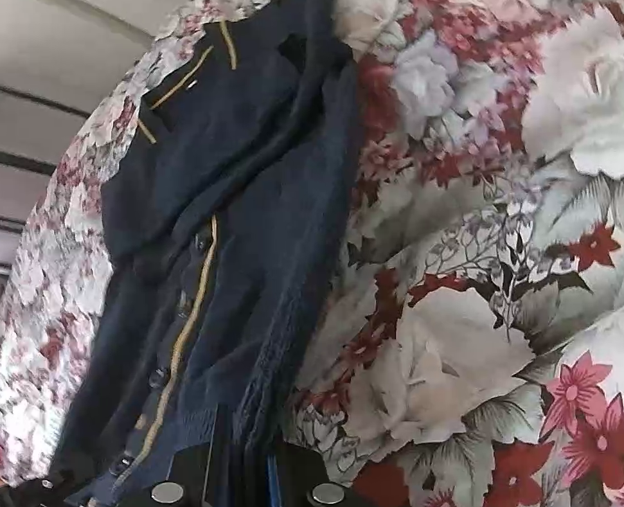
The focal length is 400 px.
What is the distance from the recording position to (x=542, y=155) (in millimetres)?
151

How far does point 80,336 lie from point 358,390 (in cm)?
46.1

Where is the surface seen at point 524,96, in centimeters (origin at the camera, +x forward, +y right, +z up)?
(15.3, 9.9, 7.5)

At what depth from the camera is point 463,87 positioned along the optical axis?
18.2 cm

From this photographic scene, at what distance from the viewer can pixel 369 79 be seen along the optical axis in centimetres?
24.0

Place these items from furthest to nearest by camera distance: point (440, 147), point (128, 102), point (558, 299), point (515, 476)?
point (128, 102) → point (440, 147) → point (558, 299) → point (515, 476)

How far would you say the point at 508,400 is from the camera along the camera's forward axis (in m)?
0.103

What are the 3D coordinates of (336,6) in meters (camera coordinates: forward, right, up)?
(0.278, 0.028, 0.203)

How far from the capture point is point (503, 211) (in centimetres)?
14.5

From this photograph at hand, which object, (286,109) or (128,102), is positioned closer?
(286,109)

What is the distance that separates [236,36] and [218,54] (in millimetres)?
29

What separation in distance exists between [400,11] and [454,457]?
0.875 ft

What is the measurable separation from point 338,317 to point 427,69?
14.9 centimetres

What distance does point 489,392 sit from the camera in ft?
0.376

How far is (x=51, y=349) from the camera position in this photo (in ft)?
1.660

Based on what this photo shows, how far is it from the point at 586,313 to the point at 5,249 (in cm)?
157.0

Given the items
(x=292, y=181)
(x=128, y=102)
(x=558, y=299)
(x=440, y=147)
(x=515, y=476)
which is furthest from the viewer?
(x=128, y=102)

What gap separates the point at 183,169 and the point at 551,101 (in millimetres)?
296

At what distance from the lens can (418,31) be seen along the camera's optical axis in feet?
0.719

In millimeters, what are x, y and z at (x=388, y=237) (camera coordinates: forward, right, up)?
(199, 39, 9)

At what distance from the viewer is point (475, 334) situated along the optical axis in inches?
5.19

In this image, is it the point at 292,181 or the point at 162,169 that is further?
the point at 162,169

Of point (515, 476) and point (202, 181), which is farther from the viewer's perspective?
point (202, 181)
